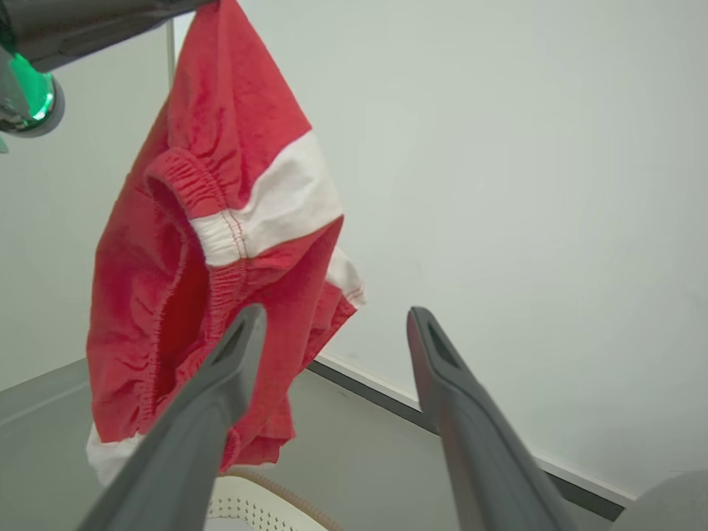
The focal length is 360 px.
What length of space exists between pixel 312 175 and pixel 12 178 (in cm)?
75.7

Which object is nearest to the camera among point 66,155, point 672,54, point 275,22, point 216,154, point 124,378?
point 216,154

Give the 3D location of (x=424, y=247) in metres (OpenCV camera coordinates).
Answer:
(0.139, -0.035, 0.725)

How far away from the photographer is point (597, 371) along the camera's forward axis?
0.596 m

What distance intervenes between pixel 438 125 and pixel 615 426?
1.992 ft

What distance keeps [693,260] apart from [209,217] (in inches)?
25.34

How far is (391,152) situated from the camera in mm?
725

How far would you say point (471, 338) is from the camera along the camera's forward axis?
70.8 cm

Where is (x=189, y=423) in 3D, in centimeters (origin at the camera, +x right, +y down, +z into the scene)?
(-3.3, 3.1, 6.7)

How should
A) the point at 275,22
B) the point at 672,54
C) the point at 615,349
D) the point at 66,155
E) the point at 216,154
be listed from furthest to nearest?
the point at 275,22, the point at 66,155, the point at 615,349, the point at 672,54, the point at 216,154

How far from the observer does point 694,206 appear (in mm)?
490

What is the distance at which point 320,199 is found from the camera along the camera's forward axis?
0.488ft

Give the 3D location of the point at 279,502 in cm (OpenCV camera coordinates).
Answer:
(-10.3, 32.9, 46.7)

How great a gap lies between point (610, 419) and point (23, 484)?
1.024m

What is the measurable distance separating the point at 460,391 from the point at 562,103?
61.9cm

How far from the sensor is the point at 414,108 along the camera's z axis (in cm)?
68.1

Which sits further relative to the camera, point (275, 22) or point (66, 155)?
point (275, 22)

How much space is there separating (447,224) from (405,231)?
0.291 feet

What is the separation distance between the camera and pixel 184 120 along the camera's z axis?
138 mm

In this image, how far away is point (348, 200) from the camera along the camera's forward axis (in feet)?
2.594

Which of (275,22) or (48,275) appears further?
(275,22)

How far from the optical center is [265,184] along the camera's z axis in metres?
0.142

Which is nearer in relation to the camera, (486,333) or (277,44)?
(486,333)
